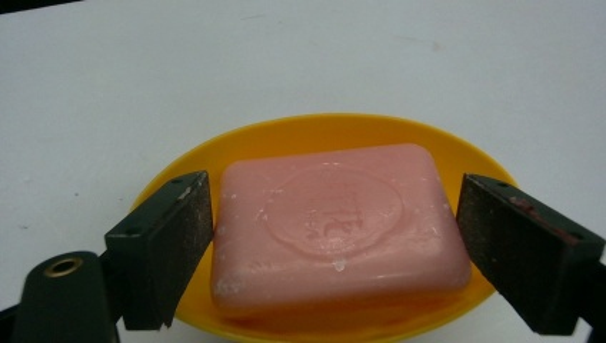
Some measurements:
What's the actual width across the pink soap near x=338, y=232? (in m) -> 0.05 m
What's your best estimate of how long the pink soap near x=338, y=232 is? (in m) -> 0.07 m
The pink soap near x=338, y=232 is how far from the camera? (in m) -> 0.10 m
